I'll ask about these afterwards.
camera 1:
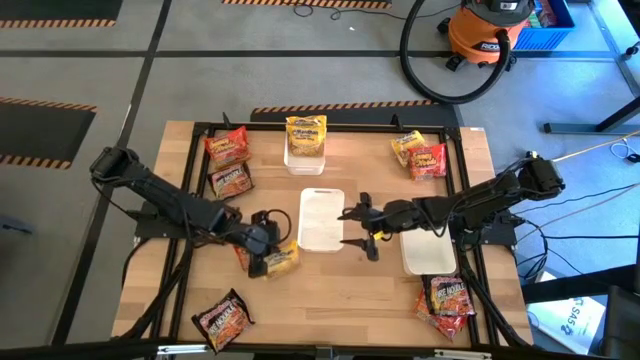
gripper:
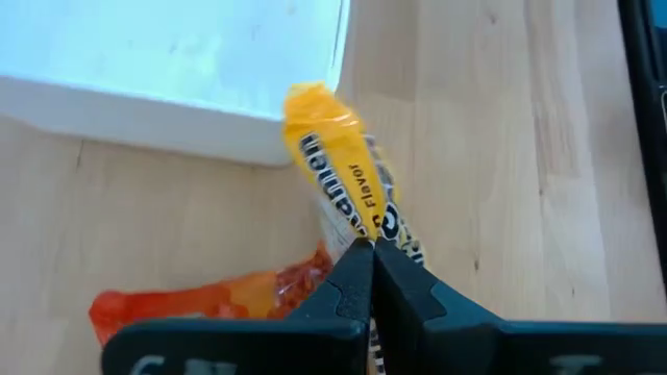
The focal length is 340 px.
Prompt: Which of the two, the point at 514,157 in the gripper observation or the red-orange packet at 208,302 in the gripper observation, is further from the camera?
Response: point at 514,157 in the gripper observation

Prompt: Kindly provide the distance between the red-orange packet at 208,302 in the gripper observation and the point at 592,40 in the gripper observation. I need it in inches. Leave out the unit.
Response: 14.1

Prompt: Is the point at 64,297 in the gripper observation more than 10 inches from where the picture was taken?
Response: no

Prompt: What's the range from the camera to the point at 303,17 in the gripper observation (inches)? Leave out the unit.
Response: 9.7

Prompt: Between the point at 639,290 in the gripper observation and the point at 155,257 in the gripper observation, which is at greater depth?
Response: point at 639,290 in the gripper observation

